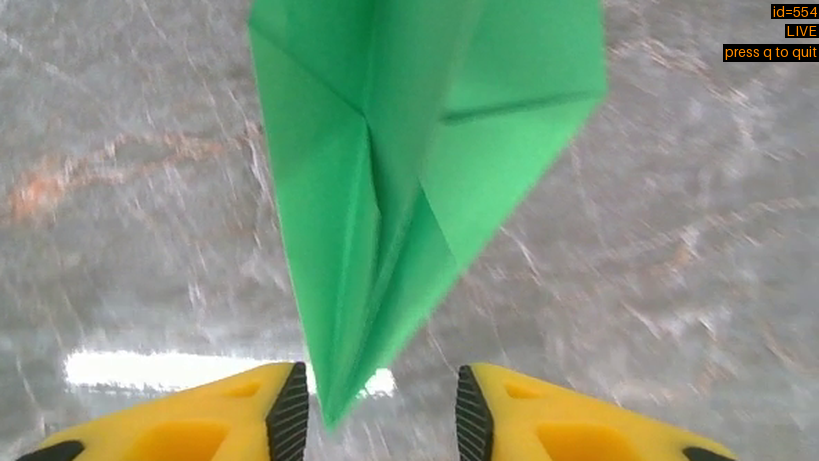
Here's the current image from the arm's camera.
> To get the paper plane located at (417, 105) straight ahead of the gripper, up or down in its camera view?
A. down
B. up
B
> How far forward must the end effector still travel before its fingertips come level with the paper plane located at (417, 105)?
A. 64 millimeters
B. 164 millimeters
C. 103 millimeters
A
